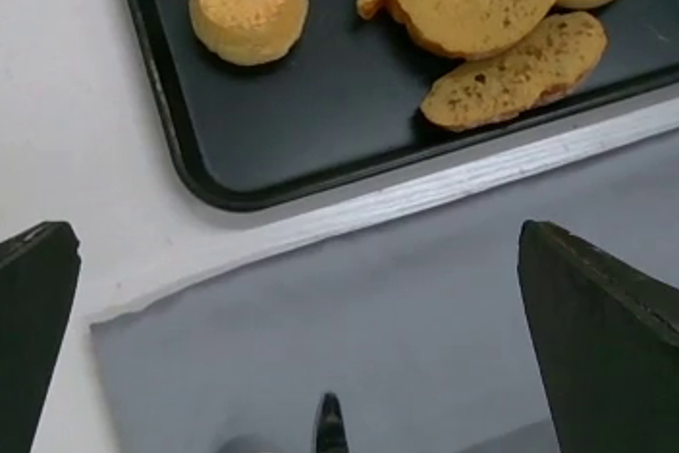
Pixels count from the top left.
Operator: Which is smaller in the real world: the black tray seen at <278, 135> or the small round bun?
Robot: The small round bun.
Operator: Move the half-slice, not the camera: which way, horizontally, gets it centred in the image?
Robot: Left.
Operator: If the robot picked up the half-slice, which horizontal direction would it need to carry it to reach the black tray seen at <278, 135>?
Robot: Left.
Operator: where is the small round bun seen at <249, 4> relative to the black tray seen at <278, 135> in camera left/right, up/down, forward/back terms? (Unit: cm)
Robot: 1.4 centimetres left, then 6.9 centimetres up, then 1.8 centimetres back.
